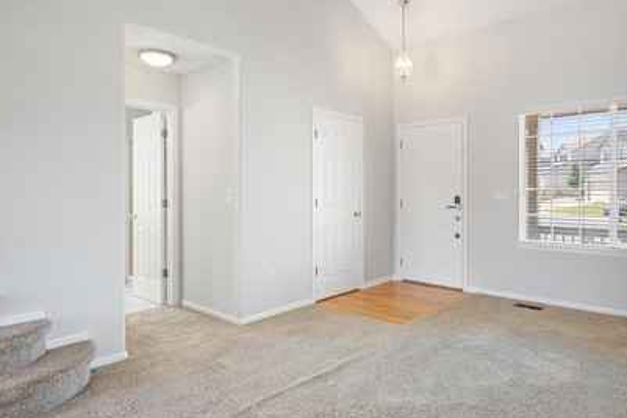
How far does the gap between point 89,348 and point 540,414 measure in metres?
2.86

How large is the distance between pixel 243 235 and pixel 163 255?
49.6 inches

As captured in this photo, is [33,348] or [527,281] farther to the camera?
[527,281]

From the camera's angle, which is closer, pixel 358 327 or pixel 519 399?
pixel 519 399

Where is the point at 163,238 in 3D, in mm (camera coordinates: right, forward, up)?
(-1548, 4947, -318)

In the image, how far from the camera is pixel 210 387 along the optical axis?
2882 mm

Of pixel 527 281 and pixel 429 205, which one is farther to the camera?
pixel 429 205

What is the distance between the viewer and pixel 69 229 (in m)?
3.27

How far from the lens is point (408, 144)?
556 centimetres

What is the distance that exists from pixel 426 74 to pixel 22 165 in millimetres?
4198

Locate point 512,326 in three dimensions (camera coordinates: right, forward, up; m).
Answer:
(1.81, 3.66, -1.07)

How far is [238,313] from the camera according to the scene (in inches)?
164

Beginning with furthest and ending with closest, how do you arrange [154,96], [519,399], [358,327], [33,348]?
[154,96]
[358,327]
[33,348]
[519,399]

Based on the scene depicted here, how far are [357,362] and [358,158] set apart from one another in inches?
111

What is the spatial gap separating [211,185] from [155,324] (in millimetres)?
1388

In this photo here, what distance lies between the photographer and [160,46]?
13.0ft

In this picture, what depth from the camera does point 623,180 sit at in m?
3.74

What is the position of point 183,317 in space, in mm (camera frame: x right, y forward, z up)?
(-1219, 4491, -1055)

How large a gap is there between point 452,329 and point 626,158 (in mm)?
2368

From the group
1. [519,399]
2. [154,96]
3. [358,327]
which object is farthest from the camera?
[154,96]

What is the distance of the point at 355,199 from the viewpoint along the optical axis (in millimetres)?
5302

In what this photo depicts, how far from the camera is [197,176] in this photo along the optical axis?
4655 millimetres

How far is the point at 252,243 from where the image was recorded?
4.25 m
